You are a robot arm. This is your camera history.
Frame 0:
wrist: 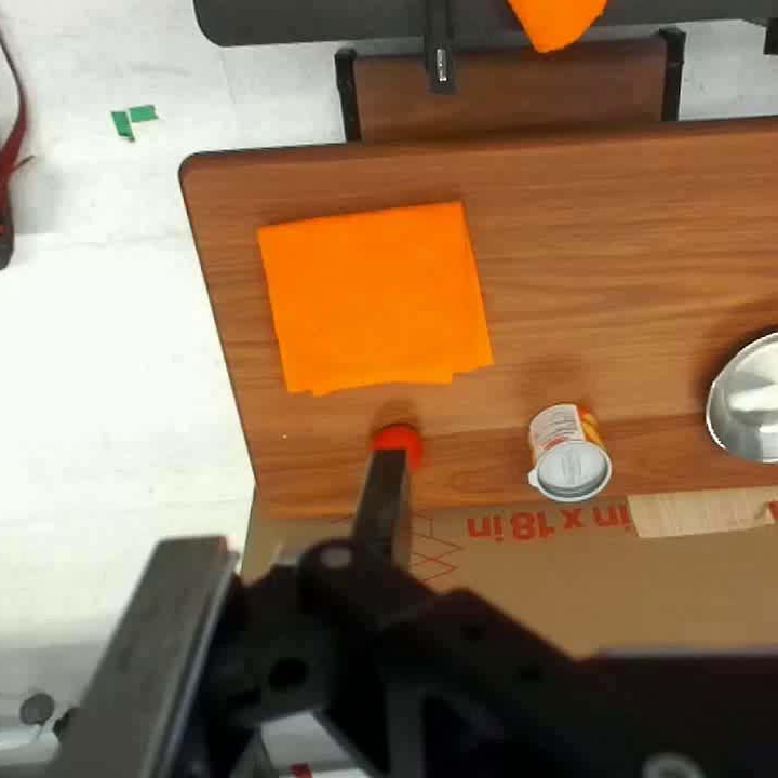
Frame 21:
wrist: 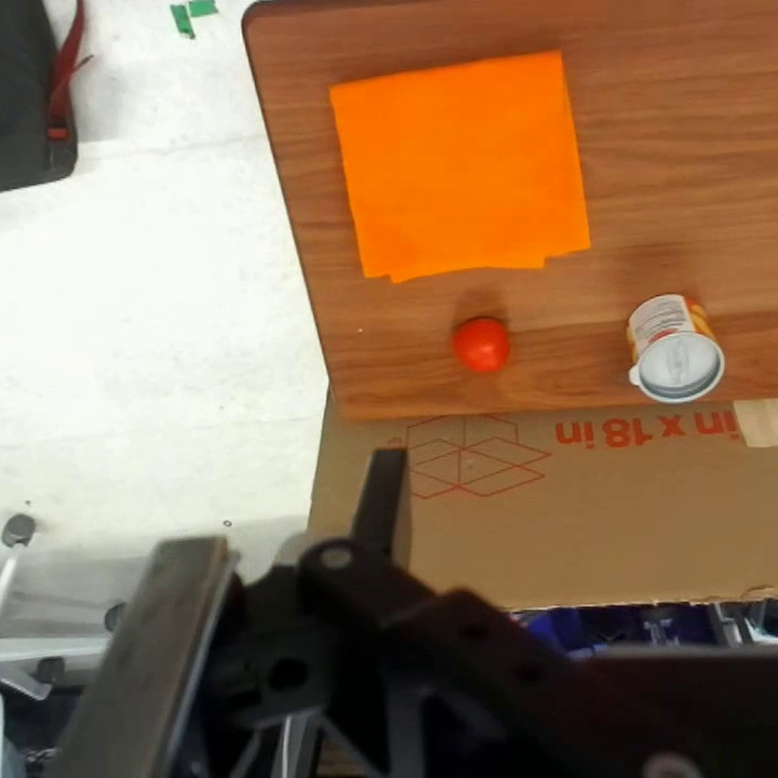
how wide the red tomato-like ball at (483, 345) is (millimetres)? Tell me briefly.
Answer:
Approximately 46 mm.
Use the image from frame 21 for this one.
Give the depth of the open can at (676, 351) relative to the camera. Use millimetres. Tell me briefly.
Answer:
Somewhere near 563 mm.
